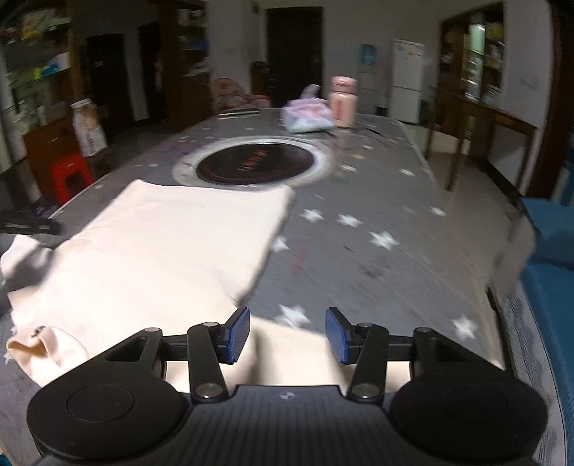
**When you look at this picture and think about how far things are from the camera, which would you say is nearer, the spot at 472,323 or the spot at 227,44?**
spot at 472,323

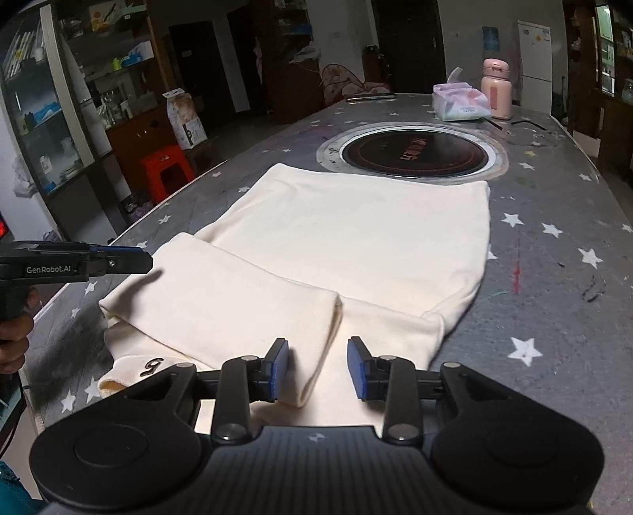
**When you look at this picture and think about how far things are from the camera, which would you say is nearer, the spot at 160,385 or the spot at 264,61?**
spot at 160,385

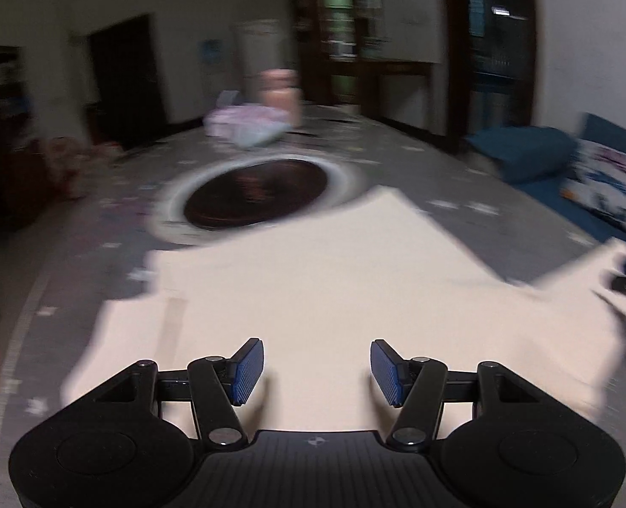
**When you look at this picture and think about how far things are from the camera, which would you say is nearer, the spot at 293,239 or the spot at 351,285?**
spot at 351,285

